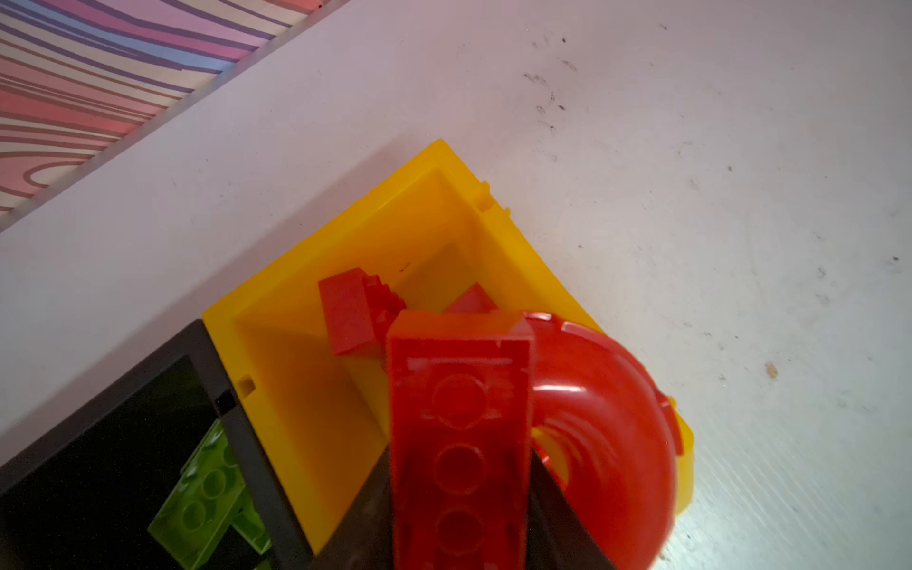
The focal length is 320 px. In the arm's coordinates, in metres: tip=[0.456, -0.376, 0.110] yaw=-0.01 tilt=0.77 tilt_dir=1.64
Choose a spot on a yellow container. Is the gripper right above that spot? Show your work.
Yellow container: at (326, 242)
Spot straight below the gripper: (456, 464)
Offset right in the image ≈ -0.054 m
Offset up in the image ≈ 0.074 m
Image right, in the arm's axes = (cos(yaw), sin(yaw)) = (cos(-0.01), sin(-0.01)) = (1.000, -0.010)
Image up, in the arm's axes = (-sin(yaw), cos(yaw)) = (0.010, 1.000)
Move = offset right * image right + offset up * image up = -0.054 * (1.000, -0.010) + 0.074 * (0.010, 1.000) = (-0.053, 0.075) m
Goal = tip + move = (0.456, -0.376) + (-0.053, 0.075) = (0.403, -0.301) m
Distance to move = sqrt((-0.053)^2 + 0.075^2) = 0.092 m
Lined up (within 0.02 m)? 0.092 >= 0.02, so no
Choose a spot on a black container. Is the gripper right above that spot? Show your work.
Black container: at (251, 470)
Spot straight below the gripper: (456, 464)
Offset right in the image ≈ -0.074 m
Offset up in the image ≈ -0.005 m
Image right, in the arm's axes = (cos(yaw), sin(yaw)) = (cos(-0.01), sin(-0.01)) = (1.000, -0.010)
Image up, in the arm's axes = (-sin(yaw), cos(yaw)) = (0.010, 1.000)
Move = offset right * image right + offset up * image up = -0.074 * (1.000, -0.010) + (-0.005) * (0.010, 1.000) = (-0.074, -0.004) m
Goal = tip + move = (0.456, -0.376) + (-0.074, -0.004) = (0.382, -0.380) m
Distance to move = sqrt((-0.074)^2 + (-0.004)^2) = 0.074 m
Lined up (within 0.02 m)? 0.074 >= 0.02, so no
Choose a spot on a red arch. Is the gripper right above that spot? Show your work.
Red arch: at (606, 394)
Spot straight below the gripper: (456, 464)
Offset right in the image ≈ 0.040 m
Offset up in the image ≈ 0.018 m
Image right, in the arm's axes = (cos(yaw), sin(yaw)) = (cos(-0.01), sin(-0.01)) = (1.000, -0.010)
Image up, in the arm's axes = (-sin(yaw), cos(yaw)) = (0.010, 1.000)
Move = offset right * image right + offset up * image up = 0.040 * (1.000, -0.010) + 0.018 * (0.010, 1.000) = (0.040, 0.018) m
Goal = tip + move = (0.456, -0.376) + (0.040, 0.018) = (0.496, -0.358) m
Distance to move = sqrt(0.040^2 + 0.018^2) = 0.044 m
Lined up (within 0.02 m)? 0.044 >= 0.02, so no
